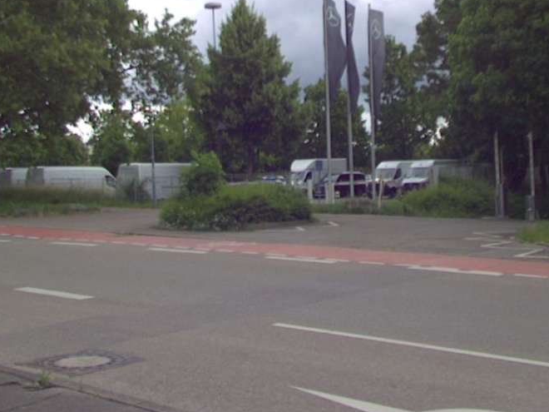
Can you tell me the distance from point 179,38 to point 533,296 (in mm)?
27485

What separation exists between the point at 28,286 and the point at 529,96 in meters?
17.6

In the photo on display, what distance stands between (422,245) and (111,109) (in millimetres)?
22363

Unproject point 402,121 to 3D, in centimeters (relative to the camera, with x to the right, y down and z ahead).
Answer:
(966, -623, 6279)

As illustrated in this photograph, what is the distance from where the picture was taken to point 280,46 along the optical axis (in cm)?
4308

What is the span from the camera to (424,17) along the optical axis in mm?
44961

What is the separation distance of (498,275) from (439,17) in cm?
3378

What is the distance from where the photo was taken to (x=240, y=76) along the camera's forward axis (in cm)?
4316

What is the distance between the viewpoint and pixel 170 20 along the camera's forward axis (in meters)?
36.3

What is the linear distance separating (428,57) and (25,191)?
78.6 feet

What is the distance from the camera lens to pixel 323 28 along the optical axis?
102 ft

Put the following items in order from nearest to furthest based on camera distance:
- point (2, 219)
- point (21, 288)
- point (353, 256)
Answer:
point (21, 288)
point (353, 256)
point (2, 219)

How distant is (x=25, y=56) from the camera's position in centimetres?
2958

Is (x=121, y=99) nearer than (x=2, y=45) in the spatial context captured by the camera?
No

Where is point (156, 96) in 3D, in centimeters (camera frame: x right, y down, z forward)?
(-528, -474, 3680)

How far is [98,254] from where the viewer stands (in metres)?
17.0

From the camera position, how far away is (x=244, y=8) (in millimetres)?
43859

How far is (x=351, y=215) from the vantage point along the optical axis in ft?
94.9

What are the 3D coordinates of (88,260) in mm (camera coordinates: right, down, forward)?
(-3550, 1008, 15853)

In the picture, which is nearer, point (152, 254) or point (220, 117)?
point (152, 254)

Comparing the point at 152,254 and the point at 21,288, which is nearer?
the point at 21,288

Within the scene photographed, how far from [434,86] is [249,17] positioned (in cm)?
1061

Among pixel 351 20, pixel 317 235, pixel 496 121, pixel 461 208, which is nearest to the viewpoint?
pixel 317 235
